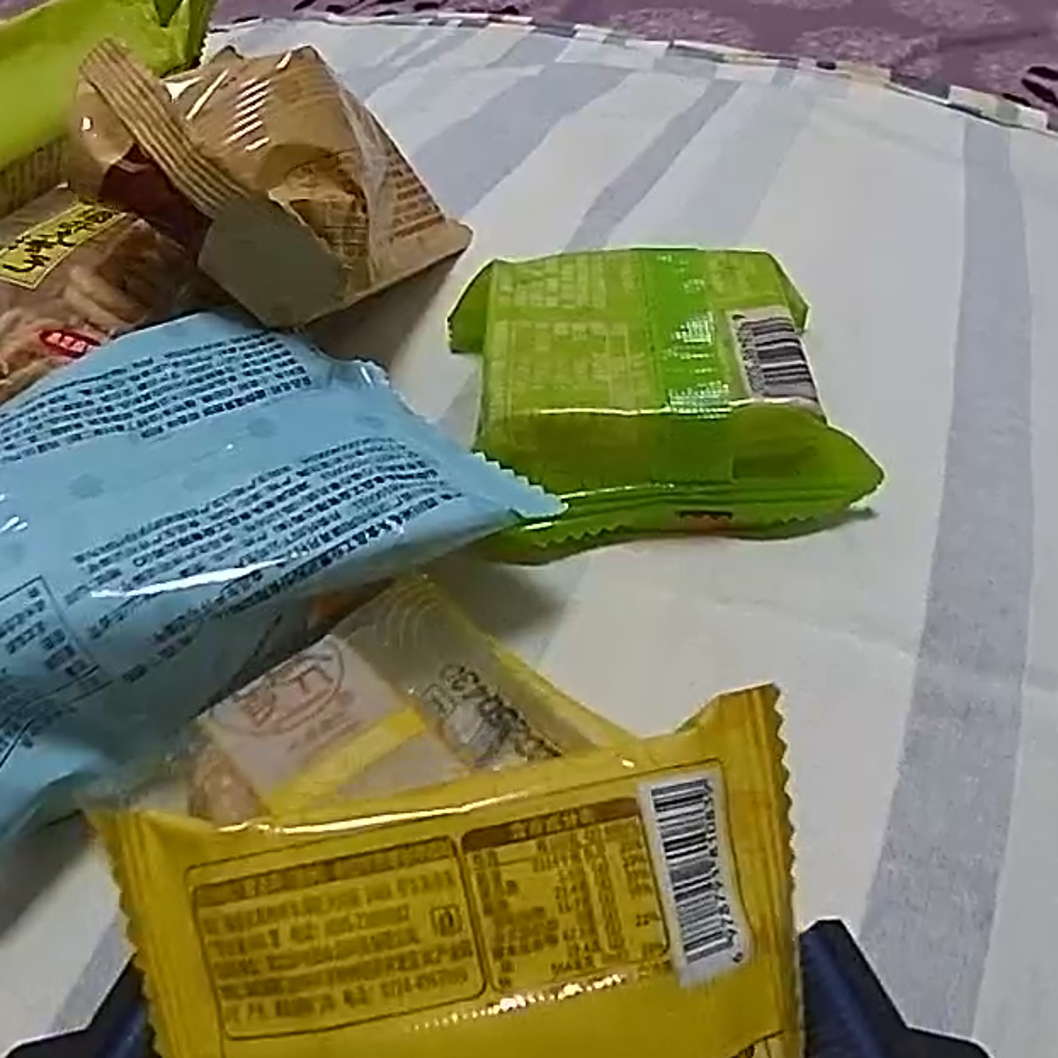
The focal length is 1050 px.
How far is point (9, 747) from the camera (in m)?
0.134
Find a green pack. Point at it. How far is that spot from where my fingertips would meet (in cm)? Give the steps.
Where the fingertips would meet: pixel (506, 956), depth ≈ 12.9 cm
Green pack: pixel (647, 386), depth ≈ 16.5 cm
Ahead = object depth - fingertip depth = 16.5 - 12.9 = 3.6 cm
Right of the fingertips ≈ 2.3 cm
Down from the fingertips ≈ -8.2 cm
Total distance = sqrt(ahead^2 + right^2 + down^2) = sqrt(3.6^2 + 2.3^2 + (-8.2)^2) = 9.2 cm
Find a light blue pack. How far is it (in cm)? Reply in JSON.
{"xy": [136, 533], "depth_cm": 14.0}
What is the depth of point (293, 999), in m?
0.104
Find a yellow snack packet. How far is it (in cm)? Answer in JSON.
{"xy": [504, 992], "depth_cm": 10.5}
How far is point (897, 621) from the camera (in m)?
0.159
